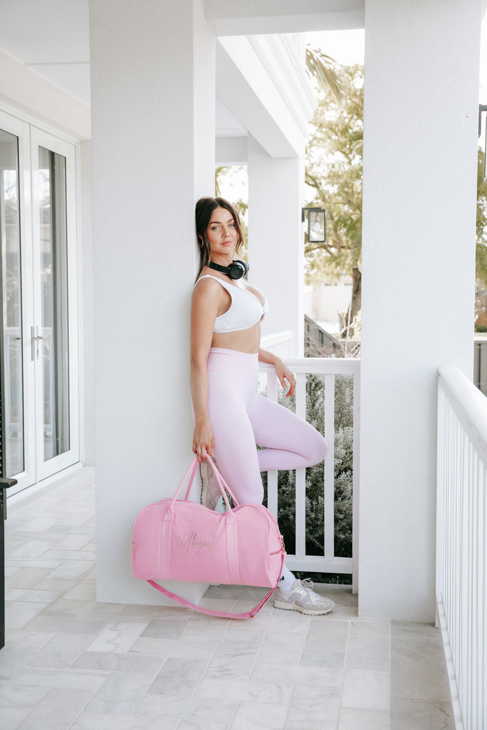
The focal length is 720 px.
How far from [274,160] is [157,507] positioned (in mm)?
4736

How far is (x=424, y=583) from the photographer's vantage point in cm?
286

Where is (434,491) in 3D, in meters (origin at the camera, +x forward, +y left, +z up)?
(2.84, -0.75, -0.50)

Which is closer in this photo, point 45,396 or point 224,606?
point 224,606

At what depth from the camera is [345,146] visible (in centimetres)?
1398

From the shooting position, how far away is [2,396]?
4.42 meters

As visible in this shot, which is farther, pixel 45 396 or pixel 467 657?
pixel 45 396

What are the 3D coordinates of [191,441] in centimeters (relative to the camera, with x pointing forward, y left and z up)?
(299, 22, -32)

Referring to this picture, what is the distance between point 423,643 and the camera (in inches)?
105

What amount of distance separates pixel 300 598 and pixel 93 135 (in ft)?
6.83

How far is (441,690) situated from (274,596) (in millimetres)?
904

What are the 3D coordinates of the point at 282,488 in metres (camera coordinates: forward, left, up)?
(3.51, -0.19, -0.60)

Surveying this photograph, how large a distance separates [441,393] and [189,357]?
1004mm

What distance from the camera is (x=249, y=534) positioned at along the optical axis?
2670mm

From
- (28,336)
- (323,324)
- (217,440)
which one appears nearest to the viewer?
(217,440)

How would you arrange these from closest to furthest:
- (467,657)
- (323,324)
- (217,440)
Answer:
(467,657) → (217,440) → (323,324)

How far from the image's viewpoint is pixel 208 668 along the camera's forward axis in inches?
97.6

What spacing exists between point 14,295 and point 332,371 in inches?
99.0

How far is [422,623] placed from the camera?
2850 millimetres

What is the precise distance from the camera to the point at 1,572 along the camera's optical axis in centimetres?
261

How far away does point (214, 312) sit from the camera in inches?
110

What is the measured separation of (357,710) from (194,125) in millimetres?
2200

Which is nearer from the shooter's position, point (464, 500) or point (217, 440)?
point (464, 500)
